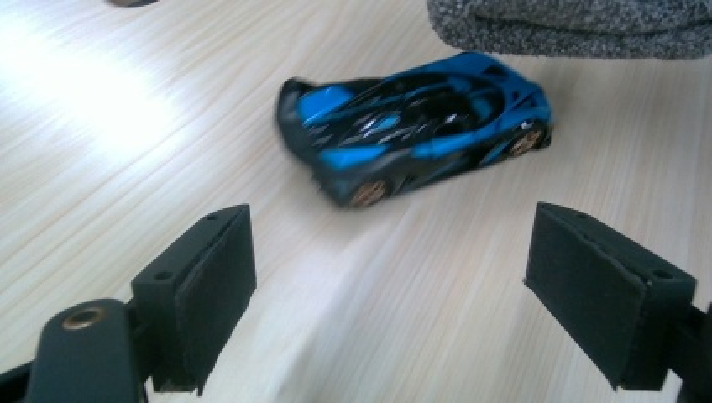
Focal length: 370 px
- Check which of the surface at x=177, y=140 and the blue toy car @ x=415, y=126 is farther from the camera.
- the surface at x=177, y=140
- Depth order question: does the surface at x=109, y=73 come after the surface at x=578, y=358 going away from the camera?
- yes
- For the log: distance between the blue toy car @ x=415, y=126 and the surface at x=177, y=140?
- 13.3 cm
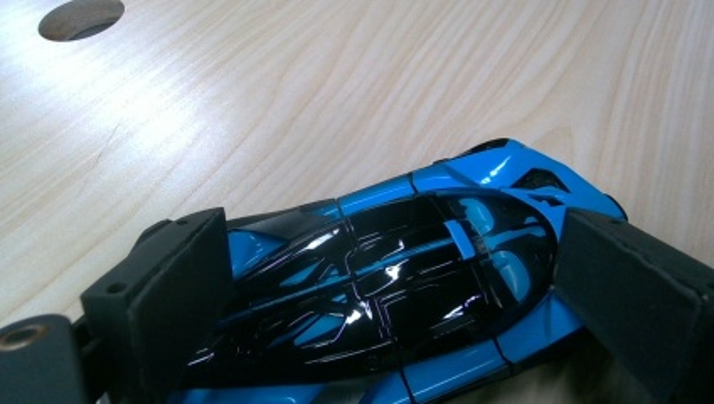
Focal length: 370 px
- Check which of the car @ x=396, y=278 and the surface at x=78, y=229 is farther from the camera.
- the surface at x=78, y=229
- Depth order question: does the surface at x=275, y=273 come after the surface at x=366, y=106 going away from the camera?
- no
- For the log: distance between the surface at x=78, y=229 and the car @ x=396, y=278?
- 13.0 cm
